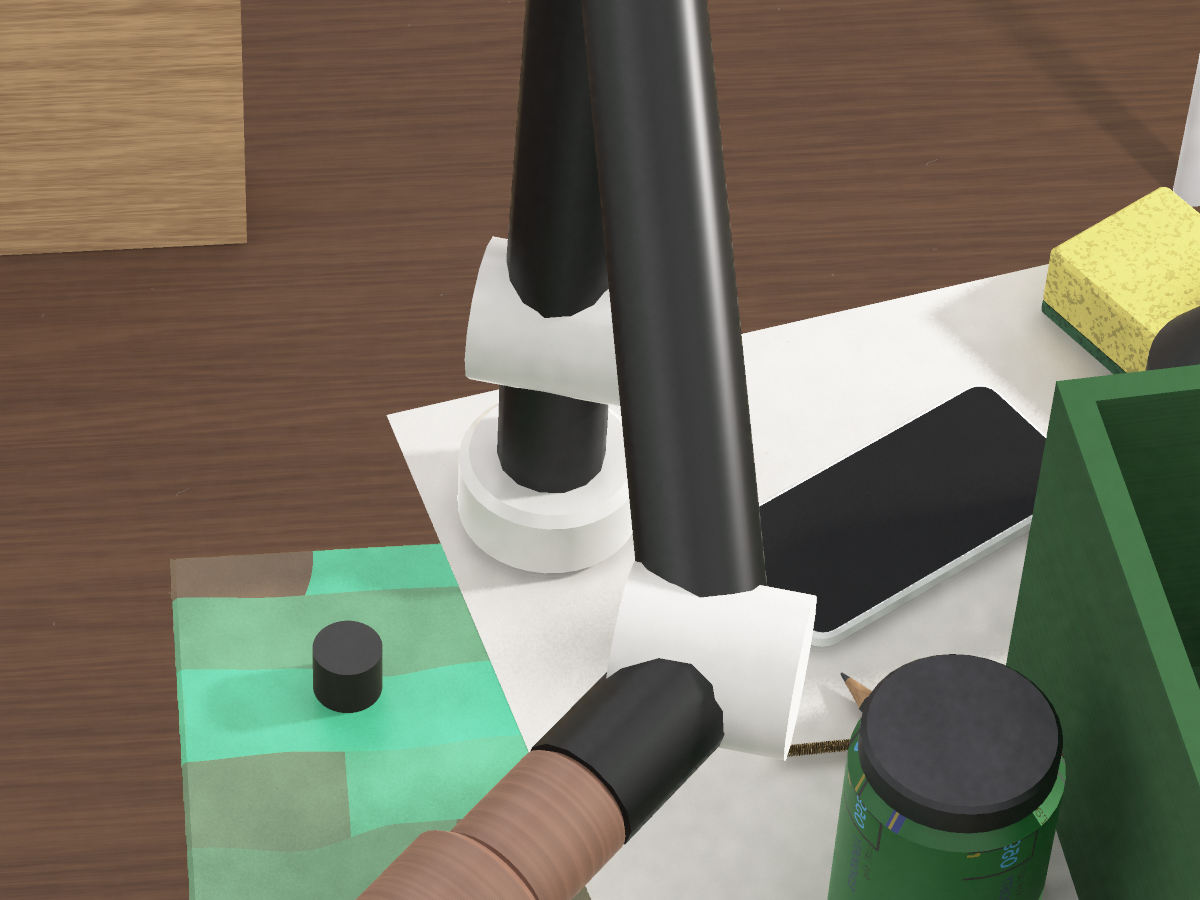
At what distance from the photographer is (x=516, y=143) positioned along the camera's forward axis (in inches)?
64.24

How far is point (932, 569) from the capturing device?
5.732 ft

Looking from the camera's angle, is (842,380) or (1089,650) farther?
(842,380)

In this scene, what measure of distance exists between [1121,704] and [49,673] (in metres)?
1.421

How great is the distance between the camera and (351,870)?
1.647m

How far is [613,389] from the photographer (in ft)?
5.470

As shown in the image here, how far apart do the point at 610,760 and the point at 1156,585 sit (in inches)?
9.59

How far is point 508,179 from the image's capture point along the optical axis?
3194 mm

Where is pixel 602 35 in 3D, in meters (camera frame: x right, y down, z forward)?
(0.001, -0.140, 1.470)

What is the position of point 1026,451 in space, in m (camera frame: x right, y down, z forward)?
(0.175, 0.001, 1.792)

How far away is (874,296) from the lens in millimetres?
3131

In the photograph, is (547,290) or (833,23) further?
(833,23)

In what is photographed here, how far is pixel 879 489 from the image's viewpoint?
1774mm

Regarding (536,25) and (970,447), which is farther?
(970,447)

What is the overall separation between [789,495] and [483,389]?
129.6cm

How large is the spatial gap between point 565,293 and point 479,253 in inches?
58.87

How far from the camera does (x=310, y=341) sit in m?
3.078
